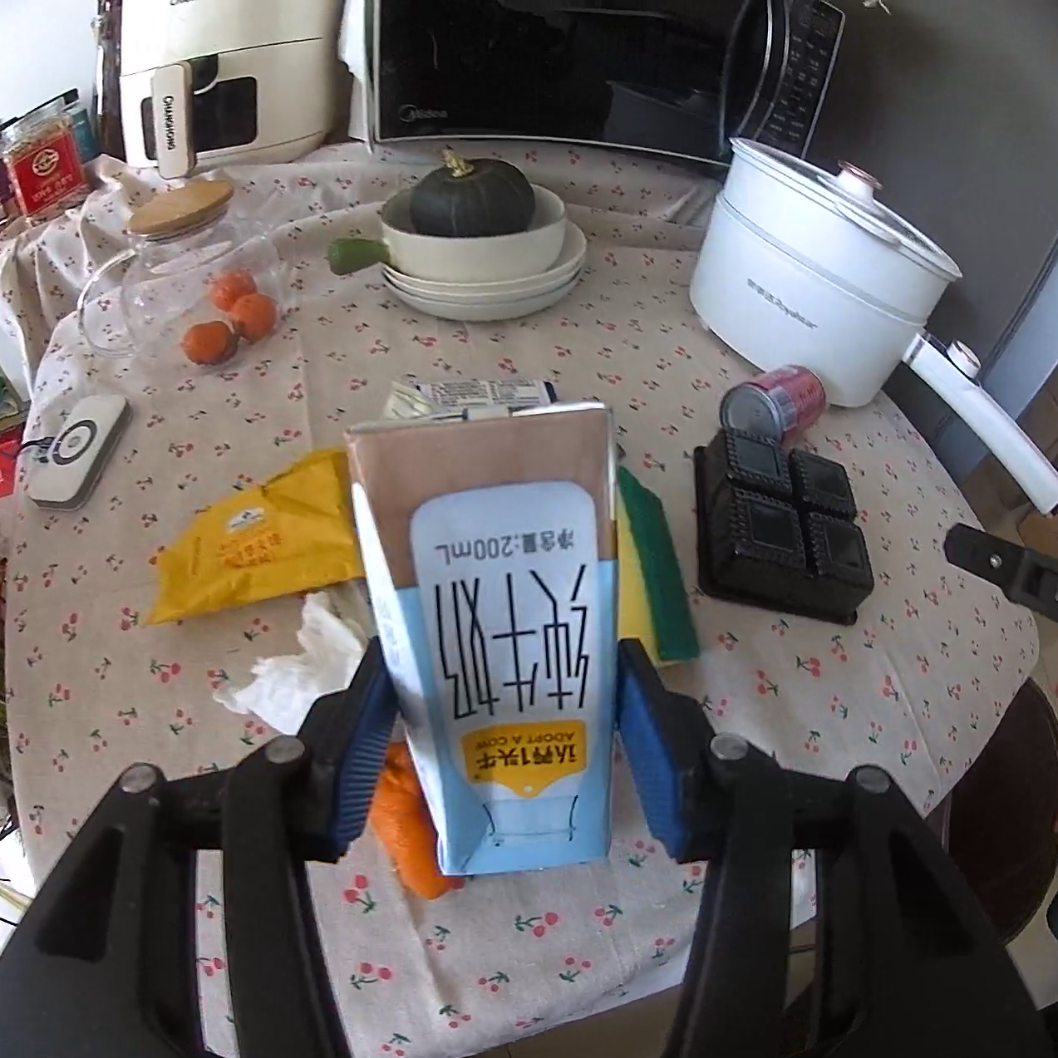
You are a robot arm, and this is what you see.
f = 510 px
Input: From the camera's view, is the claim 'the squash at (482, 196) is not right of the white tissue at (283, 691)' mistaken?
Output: yes
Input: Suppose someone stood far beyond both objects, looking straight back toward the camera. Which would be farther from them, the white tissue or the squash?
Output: the white tissue
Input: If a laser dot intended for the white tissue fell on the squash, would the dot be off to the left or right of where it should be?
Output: right
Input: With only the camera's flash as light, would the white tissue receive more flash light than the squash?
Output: yes
